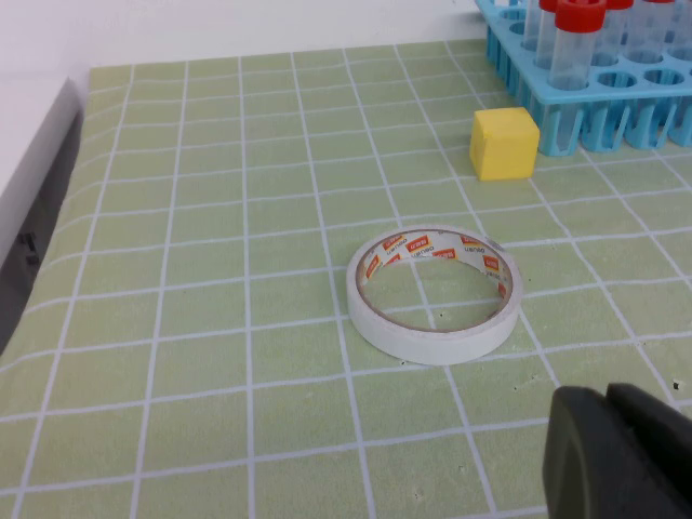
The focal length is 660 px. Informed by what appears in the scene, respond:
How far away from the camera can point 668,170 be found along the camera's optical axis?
466mm

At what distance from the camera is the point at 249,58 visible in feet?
2.141

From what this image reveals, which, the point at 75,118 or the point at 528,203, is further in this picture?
the point at 75,118

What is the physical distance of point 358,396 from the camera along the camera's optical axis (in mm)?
322

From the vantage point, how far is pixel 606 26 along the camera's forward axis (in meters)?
0.454

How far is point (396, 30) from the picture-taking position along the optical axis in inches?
25.79

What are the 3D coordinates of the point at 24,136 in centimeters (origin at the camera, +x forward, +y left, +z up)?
(54.9, 26.9, 10.8)

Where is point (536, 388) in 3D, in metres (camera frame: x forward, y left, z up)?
(0.321, -0.091, -0.059)

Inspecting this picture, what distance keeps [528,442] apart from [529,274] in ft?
0.392

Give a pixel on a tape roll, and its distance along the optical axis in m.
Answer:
(435, 293), 0.376 m

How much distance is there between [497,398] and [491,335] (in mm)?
32

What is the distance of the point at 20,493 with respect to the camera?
11.36 inches

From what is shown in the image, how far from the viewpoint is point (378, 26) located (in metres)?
0.651

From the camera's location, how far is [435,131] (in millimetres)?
527

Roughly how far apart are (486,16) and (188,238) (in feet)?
1.075

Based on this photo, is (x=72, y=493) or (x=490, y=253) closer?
(x=72, y=493)

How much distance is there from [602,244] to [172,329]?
0.260 m

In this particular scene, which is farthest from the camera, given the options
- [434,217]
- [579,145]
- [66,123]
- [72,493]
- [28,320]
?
[66,123]
